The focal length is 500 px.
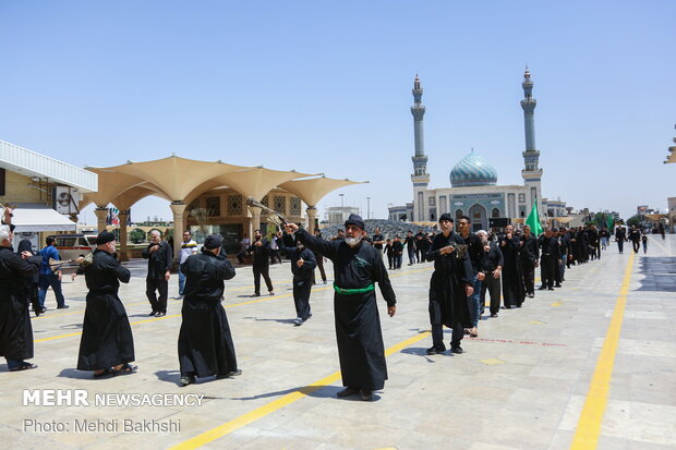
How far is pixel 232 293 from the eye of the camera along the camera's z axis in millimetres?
12016

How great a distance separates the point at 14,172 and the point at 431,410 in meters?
20.0

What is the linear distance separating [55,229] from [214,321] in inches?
634

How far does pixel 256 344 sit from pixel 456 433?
3.42 m

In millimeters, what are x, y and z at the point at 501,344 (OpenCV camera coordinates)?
(1949, 1434, 5965)

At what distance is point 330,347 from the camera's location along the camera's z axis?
6.00 meters

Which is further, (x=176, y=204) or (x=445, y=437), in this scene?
(x=176, y=204)

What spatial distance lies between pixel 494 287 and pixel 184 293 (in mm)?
5040

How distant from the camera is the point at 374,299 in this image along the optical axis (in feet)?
14.4

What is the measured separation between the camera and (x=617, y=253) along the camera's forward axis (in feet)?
89.1

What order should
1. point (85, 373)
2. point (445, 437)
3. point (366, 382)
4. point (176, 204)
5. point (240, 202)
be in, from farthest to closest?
1. point (240, 202)
2. point (176, 204)
3. point (85, 373)
4. point (366, 382)
5. point (445, 437)

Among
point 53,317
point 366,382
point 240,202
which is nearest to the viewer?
point 366,382

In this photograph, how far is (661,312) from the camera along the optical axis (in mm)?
7996

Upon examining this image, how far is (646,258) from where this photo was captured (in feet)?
69.9

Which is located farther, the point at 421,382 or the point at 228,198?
the point at 228,198

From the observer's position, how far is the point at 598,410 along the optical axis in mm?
3705

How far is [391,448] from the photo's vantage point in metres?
3.10

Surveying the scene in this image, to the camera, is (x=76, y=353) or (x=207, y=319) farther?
(x=76, y=353)

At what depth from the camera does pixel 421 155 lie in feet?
254

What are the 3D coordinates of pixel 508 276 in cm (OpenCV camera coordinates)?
(308, 93, 901)

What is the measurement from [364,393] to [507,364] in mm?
1781

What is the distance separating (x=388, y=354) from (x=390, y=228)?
59.8m

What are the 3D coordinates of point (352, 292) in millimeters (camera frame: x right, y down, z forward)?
(125, 573, 4230)
